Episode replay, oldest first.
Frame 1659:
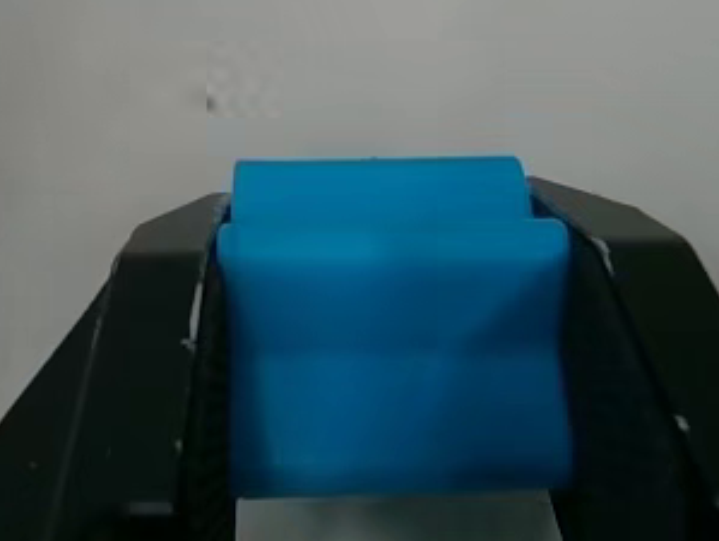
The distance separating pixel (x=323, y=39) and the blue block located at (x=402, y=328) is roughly 5.6 cm.
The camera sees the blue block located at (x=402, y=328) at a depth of 8.0 cm.
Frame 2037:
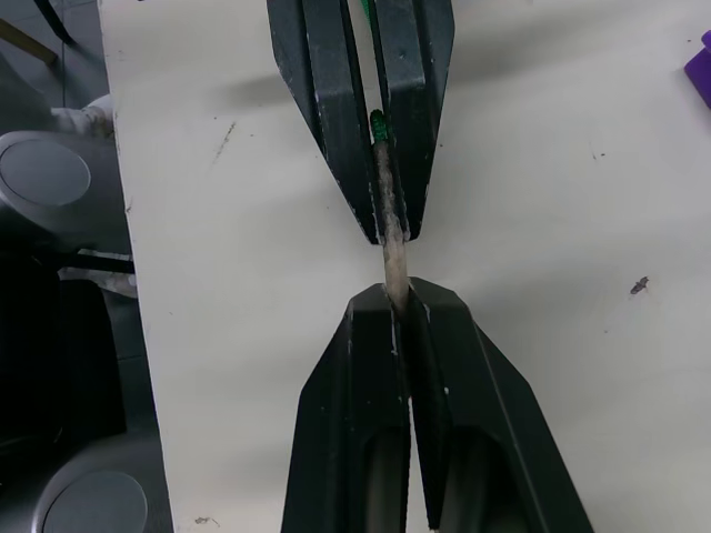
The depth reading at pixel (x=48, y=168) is 31.1 cm.
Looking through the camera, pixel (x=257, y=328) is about 14.4 cm away.
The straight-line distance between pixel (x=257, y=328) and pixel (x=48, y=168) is 26.9 cm.
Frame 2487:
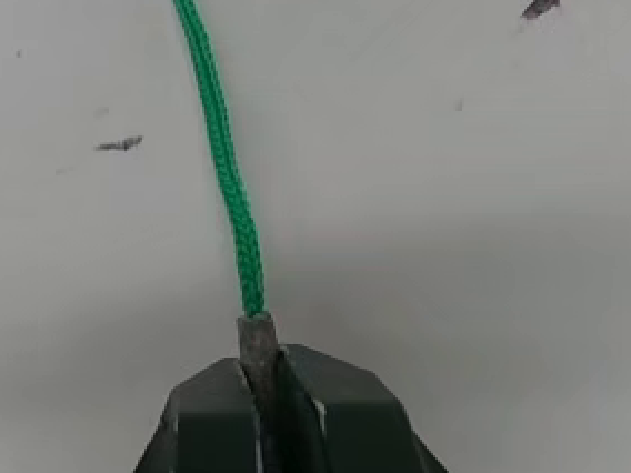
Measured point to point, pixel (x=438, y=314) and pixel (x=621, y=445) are 2.8 cm apart.
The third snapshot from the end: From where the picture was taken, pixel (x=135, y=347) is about 6.7 cm away.
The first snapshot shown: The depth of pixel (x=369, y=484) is 8.0 cm.
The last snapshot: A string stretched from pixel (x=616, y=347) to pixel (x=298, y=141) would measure 4.8 cm.
